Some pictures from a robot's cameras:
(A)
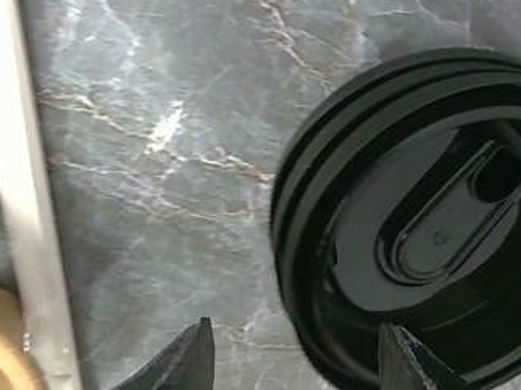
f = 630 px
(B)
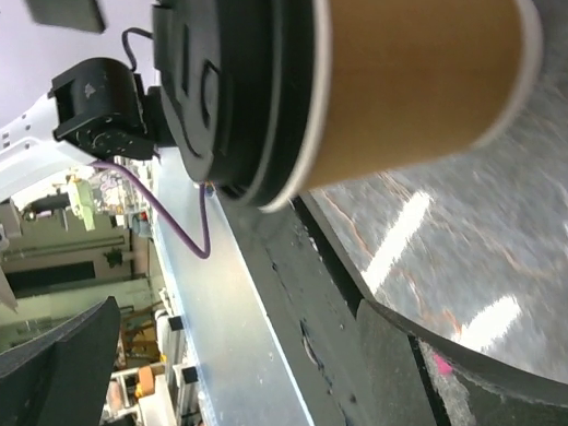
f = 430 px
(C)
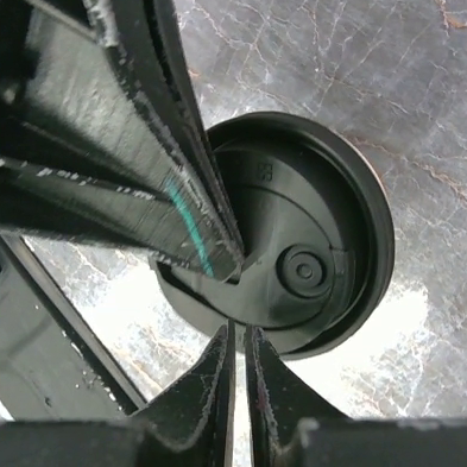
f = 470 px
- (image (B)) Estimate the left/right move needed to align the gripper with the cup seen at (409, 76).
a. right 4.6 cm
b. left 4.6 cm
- a
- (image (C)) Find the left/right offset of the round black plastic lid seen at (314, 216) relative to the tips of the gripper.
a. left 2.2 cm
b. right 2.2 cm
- b
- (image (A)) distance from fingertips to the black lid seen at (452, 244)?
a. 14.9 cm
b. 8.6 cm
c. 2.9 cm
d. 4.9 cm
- d
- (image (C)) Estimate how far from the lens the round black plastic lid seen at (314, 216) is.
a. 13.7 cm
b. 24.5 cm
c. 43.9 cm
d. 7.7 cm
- a
